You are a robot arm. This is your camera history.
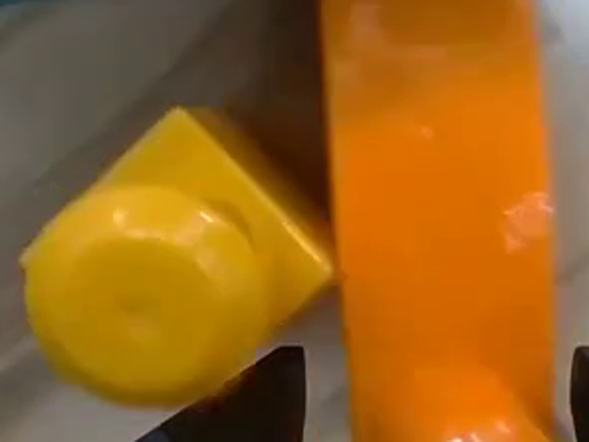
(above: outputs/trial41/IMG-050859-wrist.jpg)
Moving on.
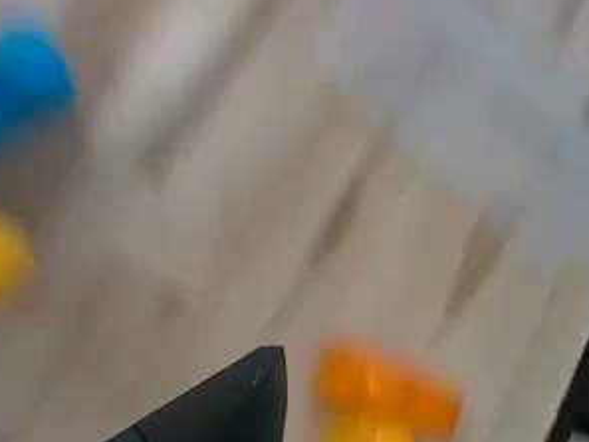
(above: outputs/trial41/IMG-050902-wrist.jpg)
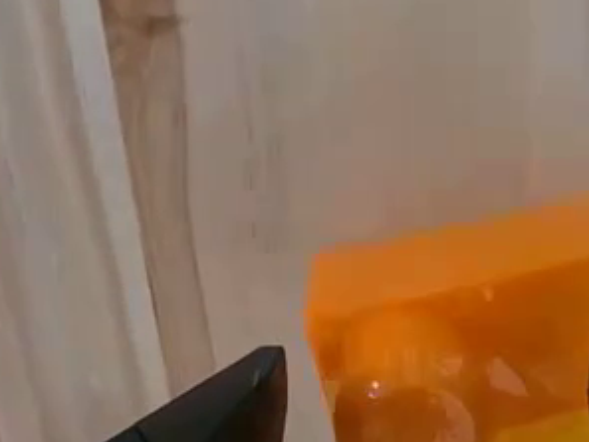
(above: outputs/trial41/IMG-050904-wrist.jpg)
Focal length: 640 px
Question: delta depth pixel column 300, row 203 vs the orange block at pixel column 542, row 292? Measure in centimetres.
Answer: 3.7 centimetres

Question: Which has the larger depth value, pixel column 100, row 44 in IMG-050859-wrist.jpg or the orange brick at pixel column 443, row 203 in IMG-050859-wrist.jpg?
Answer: pixel column 100, row 44 in IMG-050859-wrist.jpg

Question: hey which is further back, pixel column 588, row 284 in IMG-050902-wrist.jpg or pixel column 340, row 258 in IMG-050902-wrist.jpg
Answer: pixel column 588, row 284 in IMG-050902-wrist.jpg

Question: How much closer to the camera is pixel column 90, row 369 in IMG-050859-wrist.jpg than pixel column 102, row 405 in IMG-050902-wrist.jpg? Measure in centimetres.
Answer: 24.8 centimetres

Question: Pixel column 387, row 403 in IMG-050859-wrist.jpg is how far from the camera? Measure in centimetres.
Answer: 9.0 centimetres

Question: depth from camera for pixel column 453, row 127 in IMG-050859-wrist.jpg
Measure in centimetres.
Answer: 8.7 centimetres

